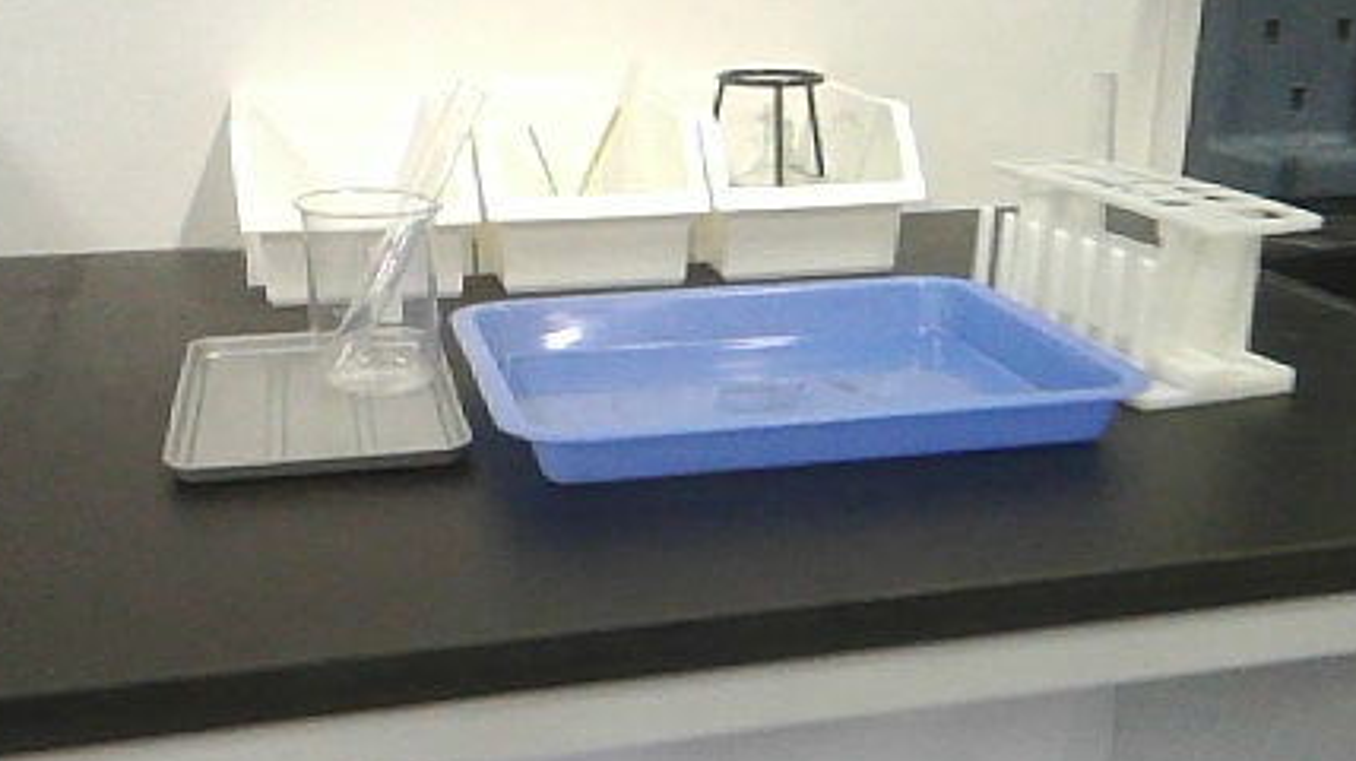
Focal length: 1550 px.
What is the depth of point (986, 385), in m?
0.880
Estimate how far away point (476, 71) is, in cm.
122.5
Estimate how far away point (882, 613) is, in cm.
62.0
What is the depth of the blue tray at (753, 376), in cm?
81.2
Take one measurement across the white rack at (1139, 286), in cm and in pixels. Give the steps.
Real span ≈ 16.1 cm
Opposite edges: (996, 264), (1252, 305)
Span in pixels = √((1252 − 996)² + (305 − 264)²) = 259 px
